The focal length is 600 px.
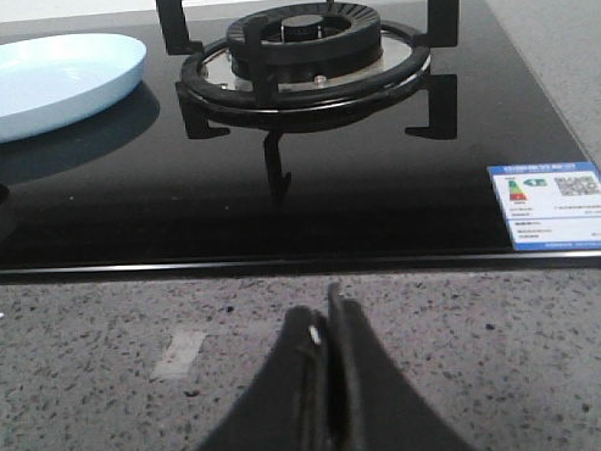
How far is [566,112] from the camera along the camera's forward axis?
1.106 ft

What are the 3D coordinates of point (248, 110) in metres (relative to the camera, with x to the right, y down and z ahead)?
(-0.032, -0.071, 0.366)

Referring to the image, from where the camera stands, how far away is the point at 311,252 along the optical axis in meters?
0.240

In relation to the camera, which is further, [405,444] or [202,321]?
[202,321]

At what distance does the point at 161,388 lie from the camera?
0.648ft

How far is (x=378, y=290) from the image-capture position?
8.81 inches

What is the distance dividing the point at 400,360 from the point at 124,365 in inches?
3.62

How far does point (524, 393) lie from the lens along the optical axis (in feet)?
0.587

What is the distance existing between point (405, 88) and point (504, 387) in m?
0.236

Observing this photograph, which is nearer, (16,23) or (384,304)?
(384,304)

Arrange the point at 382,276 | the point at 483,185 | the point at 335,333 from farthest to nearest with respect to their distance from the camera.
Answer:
the point at 483,185, the point at 382,276, the point at 335,333

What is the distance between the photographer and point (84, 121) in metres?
0.390

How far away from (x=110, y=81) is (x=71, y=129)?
3.9cm

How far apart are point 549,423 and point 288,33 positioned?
31.8 centimetres

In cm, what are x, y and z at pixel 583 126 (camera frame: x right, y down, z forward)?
(15.2, -5.4, 31.9)

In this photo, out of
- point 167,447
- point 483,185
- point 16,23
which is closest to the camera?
point 167,447

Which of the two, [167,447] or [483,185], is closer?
[167,447]

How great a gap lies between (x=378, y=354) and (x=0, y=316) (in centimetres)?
19.4

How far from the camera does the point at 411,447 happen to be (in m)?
0.070

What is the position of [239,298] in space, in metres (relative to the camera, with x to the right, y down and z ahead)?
(-0.023, 0.027, 0.230)

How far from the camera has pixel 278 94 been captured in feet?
1.192

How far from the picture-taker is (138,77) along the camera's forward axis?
417 millimetres

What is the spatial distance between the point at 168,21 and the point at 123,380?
0.315 metres
